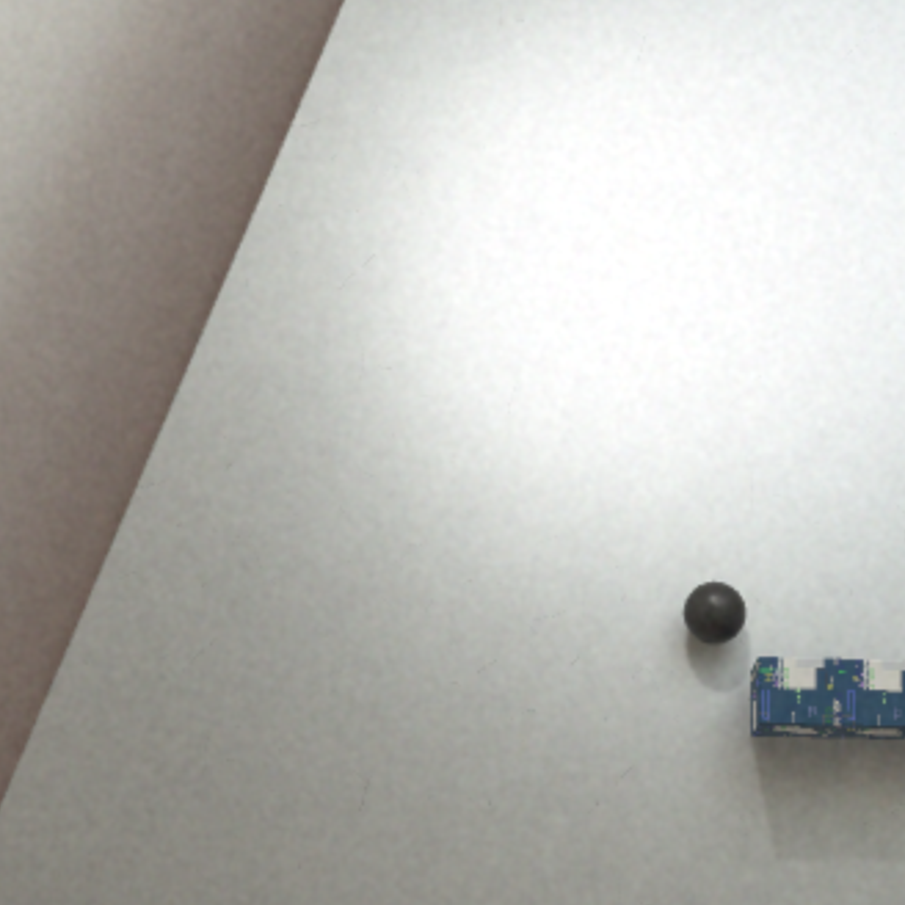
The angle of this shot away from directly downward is 17 degrees.
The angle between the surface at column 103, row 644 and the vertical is 90 degrees.
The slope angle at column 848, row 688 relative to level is 0 degrees.
